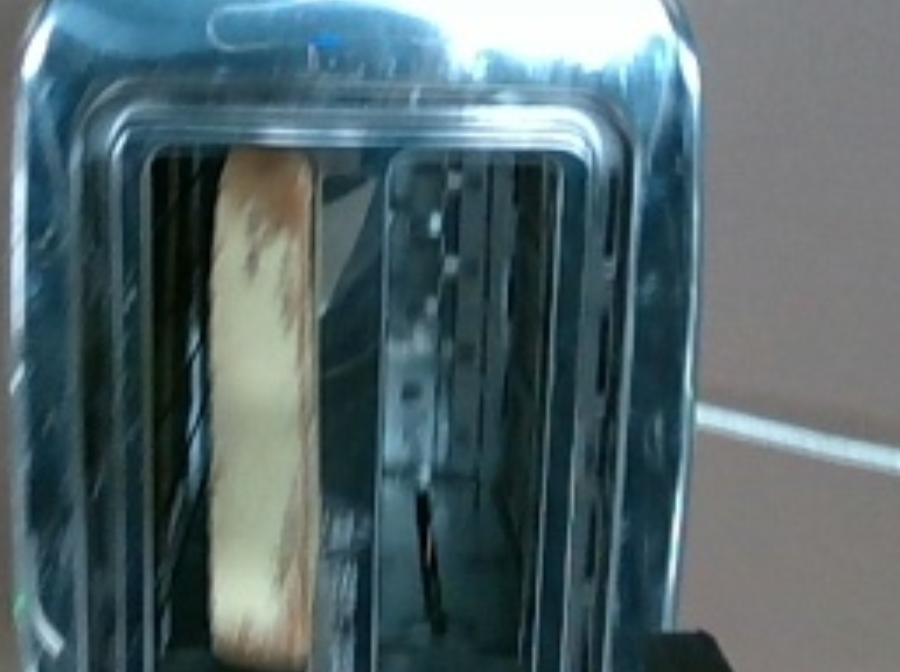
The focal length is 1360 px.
1. Suppose the robot's fingers can barely span the toast @ (264, 411). Would they span the toaster @ (358, 390)?
no
2. If one were laid flat on top of the other, which could end up completely hidden from above, the toaster @ (358, 390) or the toast @ (264, 411)?
the toast
